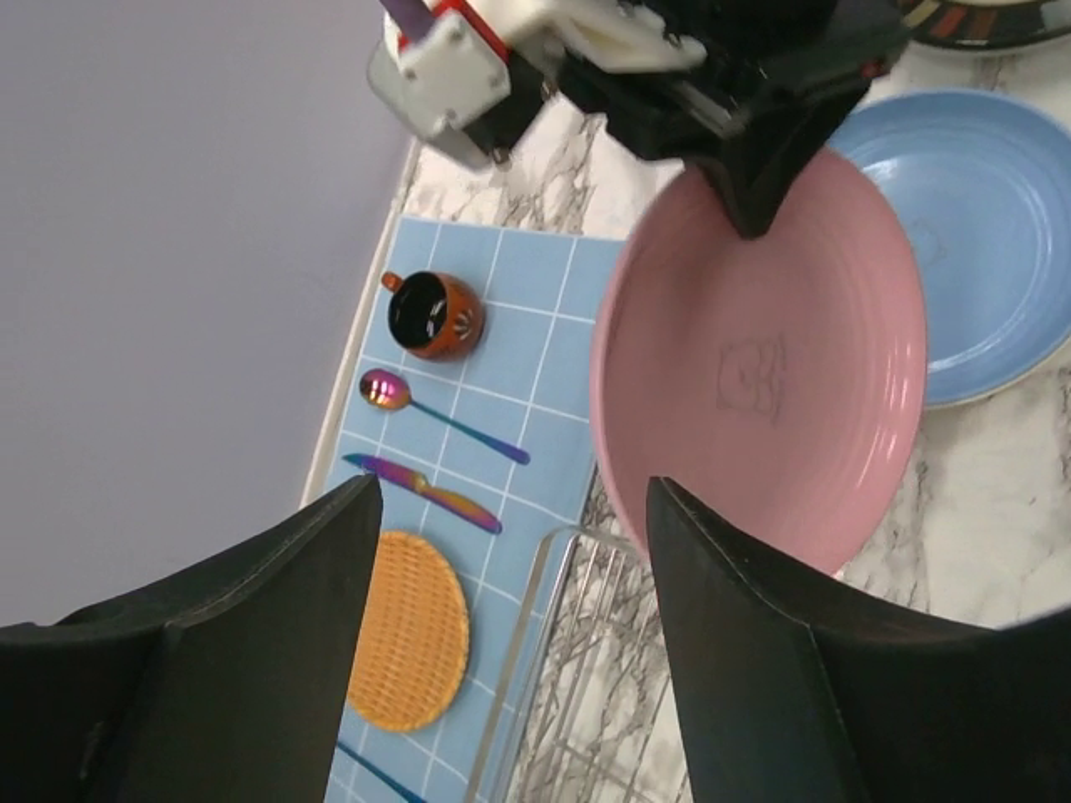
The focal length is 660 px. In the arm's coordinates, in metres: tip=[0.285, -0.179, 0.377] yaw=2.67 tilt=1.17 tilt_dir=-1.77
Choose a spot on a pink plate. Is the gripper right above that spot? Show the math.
Pink plate: pixel (760, 367)
Spot straight below the gripper: (815, 528)
Error right in the picture ≈ 0.014 m (as if seen from straight overhead; perspective puts the point's pixel left of the landing spot)
Error up in the picture ≈ 0.070 m
Picture right, in the arm's axes = (cos(yaw), sin(yaw)) = (cos(2.67), sin(2.67)) = (-0.891, 0.454)
Picture up, in the arm's axes = (-sin(yaw), cos(yaw)) = (-0.454, -0.891)
Move = error right × picture right + error up × picture up = 0.014 × (-0.891, 0.454) + 0.070 × (-0.454, -0.891) = (-0.044, -0.056) m
Goal = tip + move = (0.285, -0.179) + (-0.044, -0.056) = (0.241, -0.235) m
Length of the move = √((-0.044)² + (-0.056)²) = 0.071 m
Lined up (within 0.02 m)? 0.071 ≥ 0.02, so no
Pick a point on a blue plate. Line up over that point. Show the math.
Blue plate: pixel (973, 168)
Spot straight below the gripper: (815, 528)
Error right in the picture ≈ 0.118 m
Error up in the picture ≈ 0.218 m
Picture right, in the arm's axes = (cos(yaw), sin(yaw)) = (cos(2.67), sin(2.67)) = (-0.891, 0.454)
Picture up, in the arm's axes = (-sin(yaw), cos(yaw)) = (-0.454, -0.891)
Move = error right × picture right + error up × picture up = 0.118 × (-0.891, 0.454) + 0.218 × (-0.454, -0.891) = (-0.204, -0.141) m
Goal = tip + move = (0.285, -0.179) + (-0.204, -0.141) = (0.081, -0.320) m
Length of the move = √((-0.204)² + (-0.141)²) = 0.248 m
Lined up before moving (within 0.02 m)? 0.248 ≥ 0.02, so no
